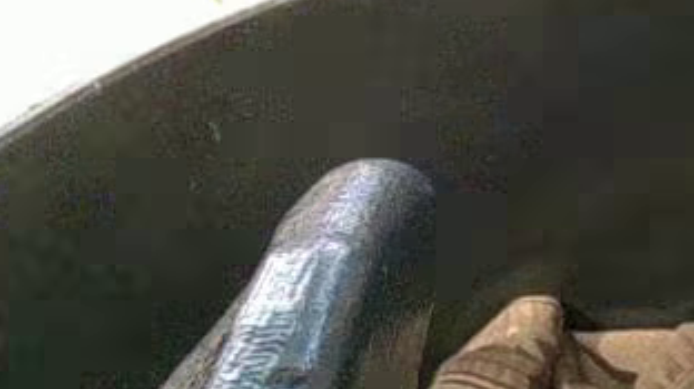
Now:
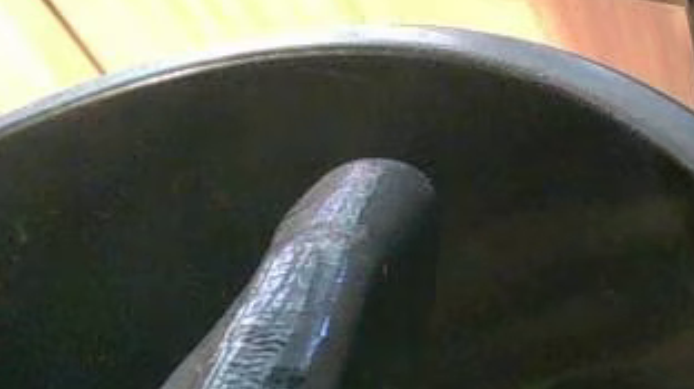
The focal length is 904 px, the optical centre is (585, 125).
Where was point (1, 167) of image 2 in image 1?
[198, 65]
